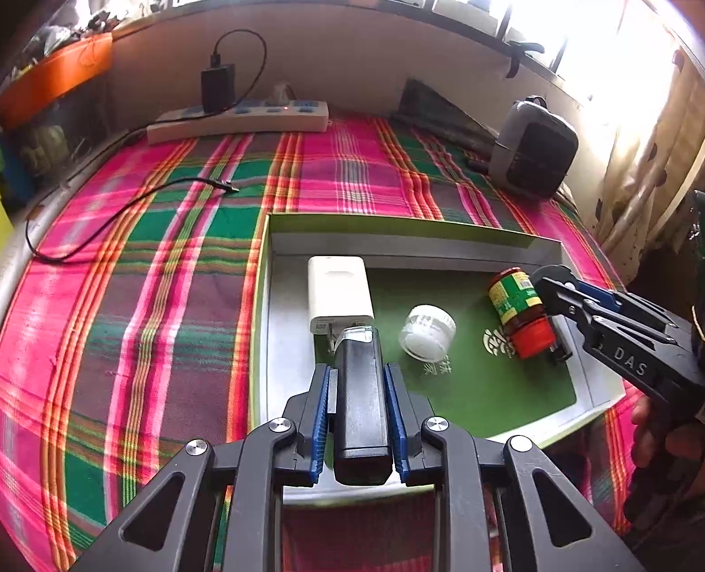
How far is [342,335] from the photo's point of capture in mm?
126

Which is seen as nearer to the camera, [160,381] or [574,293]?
[160,381]

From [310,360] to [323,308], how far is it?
28mm

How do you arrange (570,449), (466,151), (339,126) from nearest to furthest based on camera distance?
(570,449), (339,126), (466,151)

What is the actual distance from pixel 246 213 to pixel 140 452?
0.179 meters

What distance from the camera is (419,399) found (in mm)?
89

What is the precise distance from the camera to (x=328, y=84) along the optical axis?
35.5 cm

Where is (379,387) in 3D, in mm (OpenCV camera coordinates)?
(10, 37, 97)

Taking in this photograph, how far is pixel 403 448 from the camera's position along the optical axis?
67mm

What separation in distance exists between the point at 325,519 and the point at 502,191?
388 millimetres

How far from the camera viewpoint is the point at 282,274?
0.168 meters

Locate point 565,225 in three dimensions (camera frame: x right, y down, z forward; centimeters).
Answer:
(31.6, -9.5, 31.6)

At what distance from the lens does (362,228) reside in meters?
0.168

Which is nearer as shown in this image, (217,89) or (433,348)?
(433,348)

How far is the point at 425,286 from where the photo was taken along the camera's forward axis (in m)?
0.181

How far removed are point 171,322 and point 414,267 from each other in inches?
6.37

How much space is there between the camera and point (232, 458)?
63 mm

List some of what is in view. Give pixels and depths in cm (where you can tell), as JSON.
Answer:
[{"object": "shallow box", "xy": [445, 227], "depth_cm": 17.5}, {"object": "red-capped bottle", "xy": [519, 312], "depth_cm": 15.1}, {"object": "white charger", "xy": [339, 287], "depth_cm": 14.4}, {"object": "small white jar", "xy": [427, 332], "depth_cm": 13.2}, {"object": "loose black cable", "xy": [125, 209]}, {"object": "power strip", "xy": [238, 121], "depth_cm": 28.7}]
